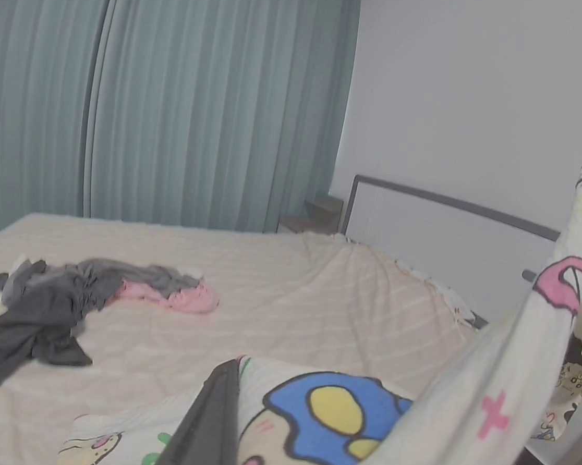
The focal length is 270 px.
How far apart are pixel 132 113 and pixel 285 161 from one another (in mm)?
1064

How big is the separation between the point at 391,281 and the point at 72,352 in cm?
103.5

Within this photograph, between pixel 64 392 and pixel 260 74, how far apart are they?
182.3 centimetres

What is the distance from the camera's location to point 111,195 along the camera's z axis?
140.7 centimetres

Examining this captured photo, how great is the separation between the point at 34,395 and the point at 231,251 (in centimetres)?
98.0

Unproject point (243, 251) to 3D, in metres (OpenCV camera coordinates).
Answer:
(-0.229, 0.090, 1.288)

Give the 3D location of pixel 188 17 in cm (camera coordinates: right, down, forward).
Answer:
(-56.6, -131.2, 127.7)

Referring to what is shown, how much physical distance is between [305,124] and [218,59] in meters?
0.749

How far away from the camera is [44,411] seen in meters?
0.284

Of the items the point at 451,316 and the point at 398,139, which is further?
the point at 398,139

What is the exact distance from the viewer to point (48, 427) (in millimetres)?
264

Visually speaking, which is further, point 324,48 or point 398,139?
point 324,48

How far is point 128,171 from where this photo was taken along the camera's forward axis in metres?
1.412

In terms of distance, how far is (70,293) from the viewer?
1.587 ft

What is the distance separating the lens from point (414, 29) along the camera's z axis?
52.76 inches

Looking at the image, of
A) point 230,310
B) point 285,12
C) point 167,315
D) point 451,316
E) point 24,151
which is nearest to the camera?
point 167,315

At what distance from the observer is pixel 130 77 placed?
4.091ft

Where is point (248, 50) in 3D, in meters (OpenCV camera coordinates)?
(-0.232, -1.167, 1.504)

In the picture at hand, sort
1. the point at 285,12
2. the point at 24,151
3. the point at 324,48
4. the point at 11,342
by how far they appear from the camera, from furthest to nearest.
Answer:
the point at 324,48 → the point at 285,12 → the point at 24,151 → the point at 11,342

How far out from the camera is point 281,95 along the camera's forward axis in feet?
5.556

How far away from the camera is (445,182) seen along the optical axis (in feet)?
4.077

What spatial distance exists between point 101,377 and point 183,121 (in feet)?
4.812

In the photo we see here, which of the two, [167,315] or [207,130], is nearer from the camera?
[167,315]
